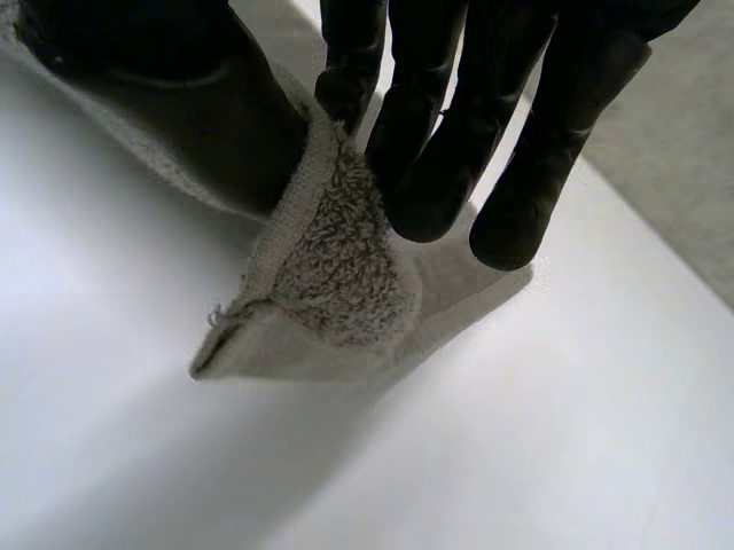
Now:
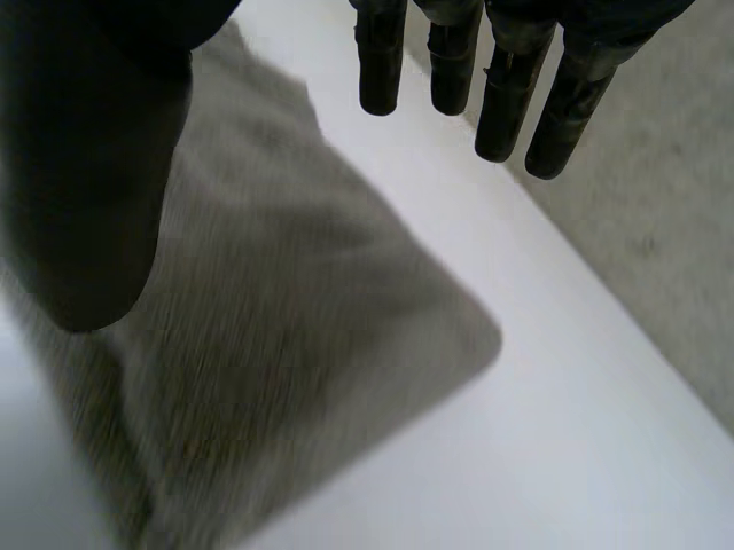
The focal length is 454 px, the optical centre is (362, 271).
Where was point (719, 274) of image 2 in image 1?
[671, 123]
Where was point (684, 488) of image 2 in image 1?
[610, 283]
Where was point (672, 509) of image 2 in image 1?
[591, 291]
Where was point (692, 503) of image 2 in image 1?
[614, 292]
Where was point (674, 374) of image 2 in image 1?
[638, 218]
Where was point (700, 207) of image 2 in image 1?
[651, 65]
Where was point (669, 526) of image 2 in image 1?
[583, 299]
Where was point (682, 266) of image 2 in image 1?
[640, 121]
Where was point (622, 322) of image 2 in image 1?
[588, 178]
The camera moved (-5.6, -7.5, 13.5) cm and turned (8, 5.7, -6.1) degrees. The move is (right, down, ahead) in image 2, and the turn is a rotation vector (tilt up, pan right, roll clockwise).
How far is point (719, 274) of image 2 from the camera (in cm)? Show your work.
Match in image 1: (671, 123)
Lens distortion: small
With the camera's turn undone = (671, 123) rotated by (-8, -5.7, 6.1) degrees = (611, 225)
Parallax in x = 611 - 719 = -108 px
Pixels from centre = 611 - 362 = 249 px
Depth = (focal length * move right - pixels from centre * move ahead) / parallax = (454 * (-5.6) - 249 * 13.5) / (-108) = (-2542.4 - 3361.5) / (-108) = -5903.9 / (-108) = 54.7 cm
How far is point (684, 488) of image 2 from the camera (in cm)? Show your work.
Match in image 1: (610, 283)
Lens distortion: small
With the camera's turn undone = (610, 283) rotated by (-8, -5.7, 6.1) degrees = (552, 368)
Parallax in x = 552 - 684 = -132 px
Pixels from centre = 552 - 362 = 190 px
Depth = (focal length * move right - pixels from centre * move ahead) / parallax = (454 * (-5.6) - 190 * 13.5) / (-132) = (-2542.4 - 2565) / (-132) = -5107.4 / (-132) = 38.7 cm
